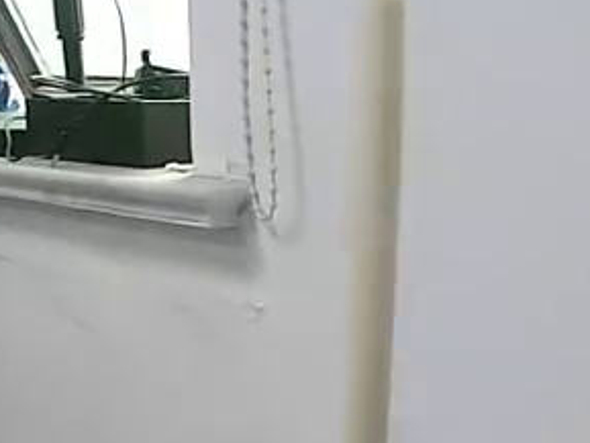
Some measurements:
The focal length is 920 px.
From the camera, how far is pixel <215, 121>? The depth is 742 mm.
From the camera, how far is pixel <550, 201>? The depth is 536 mm.
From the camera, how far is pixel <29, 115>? The depth is 944 mm.
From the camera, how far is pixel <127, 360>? The depth is 856 mm.
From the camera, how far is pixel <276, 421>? The depth is 728 mm.
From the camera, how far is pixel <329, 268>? The depth is 670 mm.
